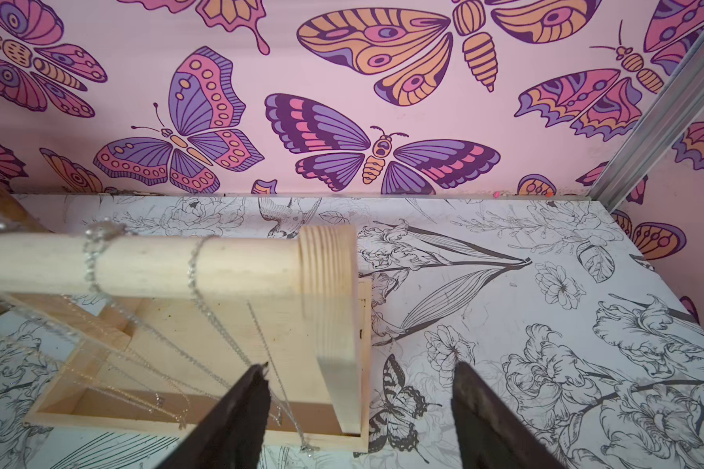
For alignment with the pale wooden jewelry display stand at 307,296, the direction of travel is left.
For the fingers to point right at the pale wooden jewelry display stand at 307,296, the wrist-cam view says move up.
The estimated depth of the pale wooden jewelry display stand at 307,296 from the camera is 2.8 inches.
